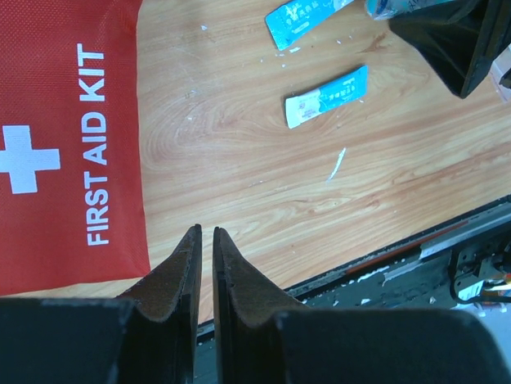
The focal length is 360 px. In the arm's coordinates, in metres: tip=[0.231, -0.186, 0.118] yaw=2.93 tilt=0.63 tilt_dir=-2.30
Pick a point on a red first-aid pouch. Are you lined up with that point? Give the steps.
Red first-aid pouch: pixel (0, 71)
Going straight down, the gripper lands at: (152, 166)
Gap right in the image: about -0.077 m
Gap up in the image: about 0.063 m
Image right, in the arm's axes = (cos(yaw), sin(yaw)) = (cos(2.93), sin(2.93)) = (-0.978, 0.210)
Image up, in the arm's axes = (-sin(yaw), cos(yaw)) = (-0.210, -0.978)
Move = gap right * image right + gap up * image up = -0.077 * (-0.978, 0.210) + 0.063 * (-0.210, -0.978) = (0.062, -0.078) m
Goal = tip + move = (0.231, -0.186) + (0.062, -0.078) = (0.293, -0.264) m
Distance to move = sqrt(0.062^2 + (-0.078)^2) = 0.100 m
Lined up (within 0.02 m)? 0.100 >= 0.02, so no
